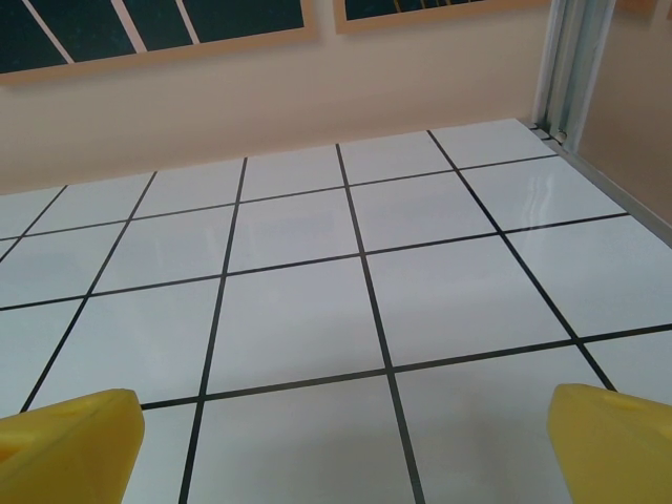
Q1. which one is more distant the spot at (x=307, y=234) or the spot at (x=103, y=22)
A1. The spot at (x=103, y=22)

Q2. Order the spot at (x=51, y=297) and the spot at (x=215, y=158) by distance to the camera: which is closest?
A2. The spot at (x=51, y=297)

Q3. Taking depth into account, what's the distance between the spot at (x=103, y=22) and the spot at (x=307, y=234) (inches)?
A3. About 11.7 in

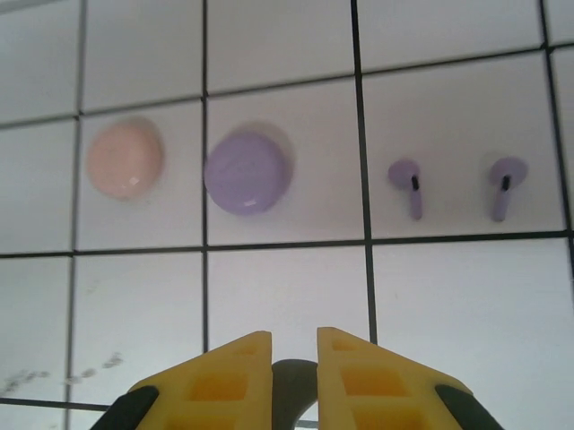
Q4. which one is more distant the spot at (x=192, y=400) or the spot at (x=378, y=39)
A4. The spot at (x=378, y=39)

Q5. Taking depth into account, what's the distance between the spot at (x=125, y=262) and the spot at (x=270, y=66) (inches)?
A5. About 6.2 in

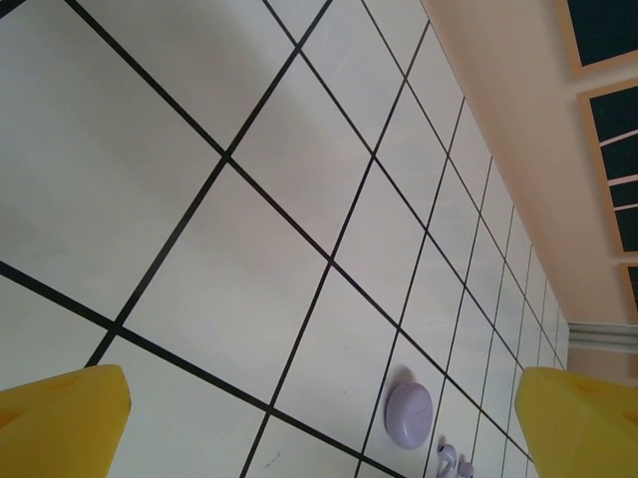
Q6. which one is more distant the spot at (x=340, y=408) or the spot at (x=217, y=272)
A6. The spot at (x=340, y=408)

Q7. Taking depth into account, what's the distance between the spot at (x=284, y=138) and the spot at (x=329, y=109) (inches)?
A7. About 2.1 in

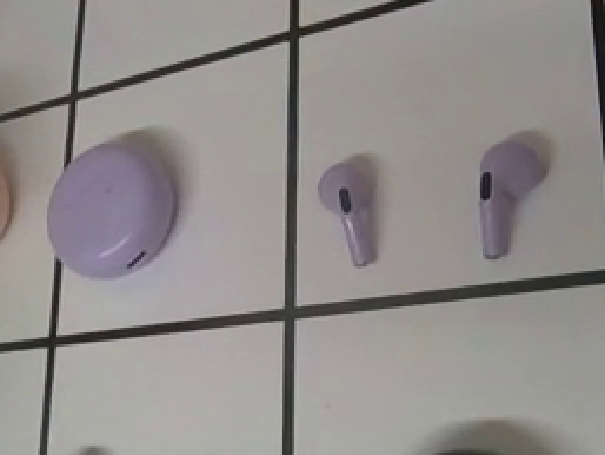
Q8. which one is more distant the spot at (x=29, y=109) or the spot at (x=180, y=260)
A8. The spot at (x=29, y=109)

Q9. Taking depth into account, what's the distance between the spot at (x=180, y=260) and the spot at (x=142, y=274) (inches)?
A9. About 0.6 in

